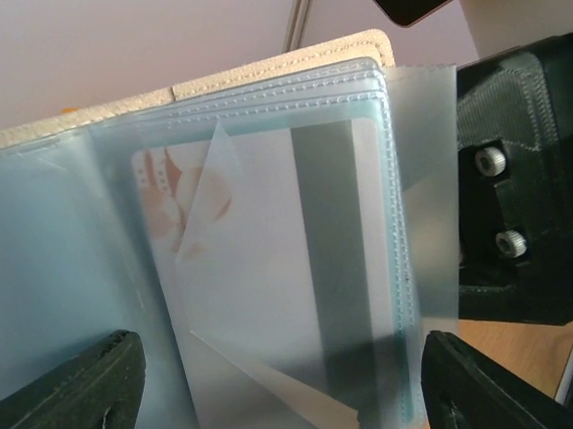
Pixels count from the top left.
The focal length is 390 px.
I'm trying to tell which is farther from the camera, the spot at x=392, y=9 or the spot at x=313, y=264. Reply in plain English.
=> Comparing the spot at x=392, y=9 with the spot at x=313, y=264, the object at greater depth is the spot at x=392, y=9.
what is distance of the spot at x=516, y=275 to the camera
(in metres) Roughly is fine. Reply in plain English.
=> The camera sees the spot at x=516, y=275 at a depth of 0.10 metres.
Range to the spot at x=471, y=413 in metres? Roughly is fine. Reply in plain English.
=> The z-distance from the camera to the spot at x=471, y=413 is 0.08 metres.
Find out if the spot at x=156, y=364 is farther than 0.14 metres from the camera
=> no
What's the depth of the spot at x=330, y=323 in this frame in metres? Roughly is fine. Reply in plain English.
=> The z-distance from the camera to the spot at x=330, y=323 is 0.09 metres.
